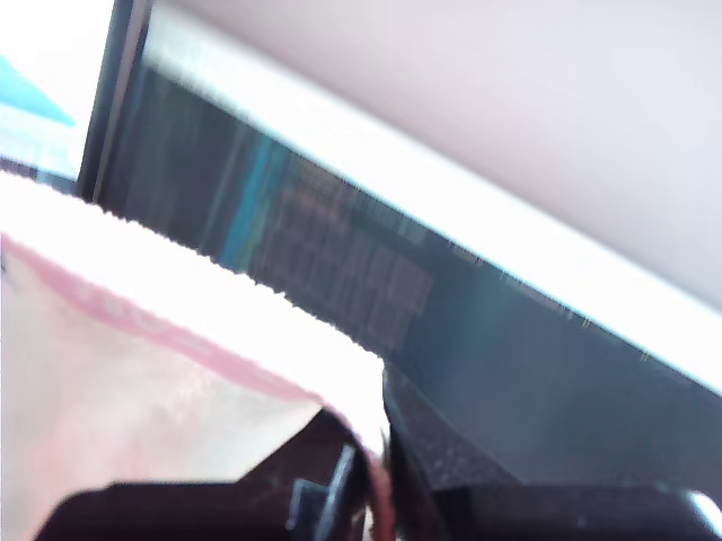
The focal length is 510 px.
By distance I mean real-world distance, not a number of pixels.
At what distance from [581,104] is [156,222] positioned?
0.341m

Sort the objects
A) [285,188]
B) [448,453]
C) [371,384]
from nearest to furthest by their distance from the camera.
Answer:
[448,453] < [371,384] < [285,188]

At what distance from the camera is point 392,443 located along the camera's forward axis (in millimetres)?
98

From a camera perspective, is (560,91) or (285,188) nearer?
(560,91)

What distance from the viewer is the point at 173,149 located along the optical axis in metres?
0.414

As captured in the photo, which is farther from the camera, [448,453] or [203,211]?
[203,211]

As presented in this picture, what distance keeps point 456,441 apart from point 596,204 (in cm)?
29.0

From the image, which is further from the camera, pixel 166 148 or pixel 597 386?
pixel 166 148

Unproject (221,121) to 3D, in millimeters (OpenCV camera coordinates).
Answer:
(-114, -118, 397)

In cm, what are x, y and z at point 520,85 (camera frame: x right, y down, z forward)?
(10.1, -12.6, 34.2)

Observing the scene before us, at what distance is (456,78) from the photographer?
355 mm

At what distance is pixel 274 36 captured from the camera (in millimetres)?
383

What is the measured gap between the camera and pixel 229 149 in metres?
0.400

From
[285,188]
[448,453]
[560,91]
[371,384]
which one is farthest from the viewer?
[285,188]

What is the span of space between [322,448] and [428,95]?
32.1 centimetres

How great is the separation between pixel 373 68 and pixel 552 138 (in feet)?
0.444

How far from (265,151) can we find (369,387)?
31.4 cm

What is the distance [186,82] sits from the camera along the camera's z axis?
1.308 ft

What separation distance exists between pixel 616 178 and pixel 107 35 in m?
0.371

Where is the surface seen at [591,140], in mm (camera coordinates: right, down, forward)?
(144, -86, 332)

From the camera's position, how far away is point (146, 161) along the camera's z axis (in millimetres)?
425

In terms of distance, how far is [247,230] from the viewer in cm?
40.9

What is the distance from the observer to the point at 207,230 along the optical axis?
42.1 cm
